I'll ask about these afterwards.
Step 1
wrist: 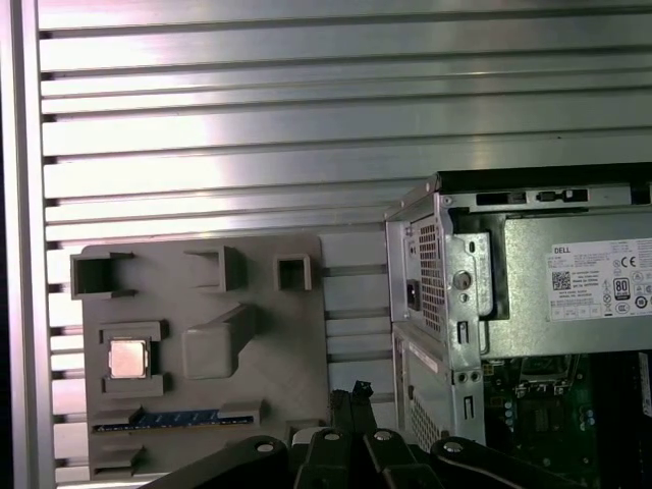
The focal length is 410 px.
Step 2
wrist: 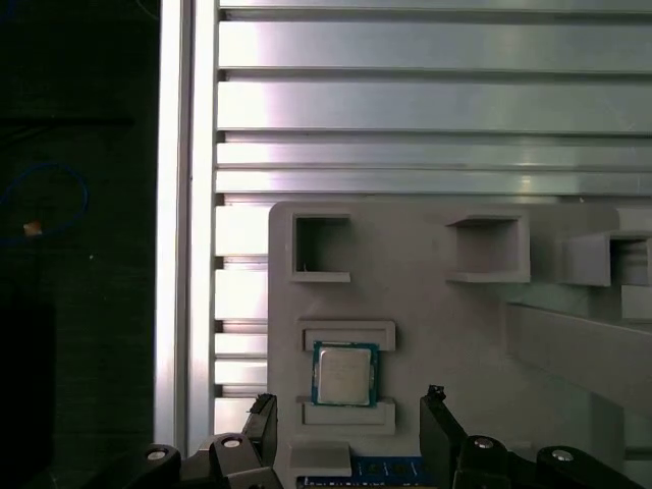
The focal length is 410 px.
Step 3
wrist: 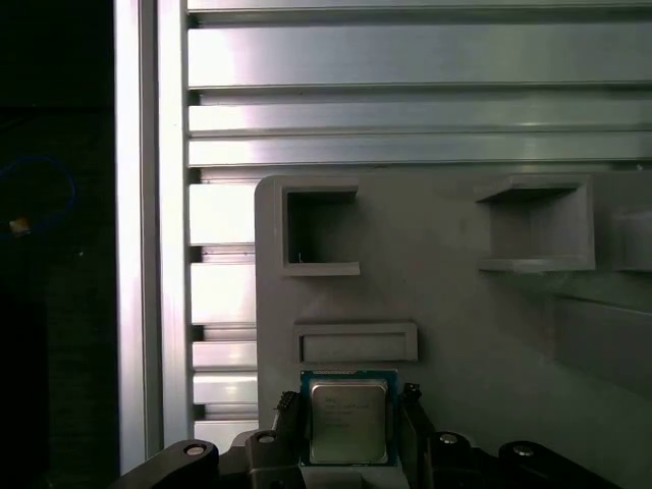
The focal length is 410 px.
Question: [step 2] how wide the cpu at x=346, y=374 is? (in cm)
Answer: 4 centimeters

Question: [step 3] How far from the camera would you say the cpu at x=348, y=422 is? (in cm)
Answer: 15 centimeters

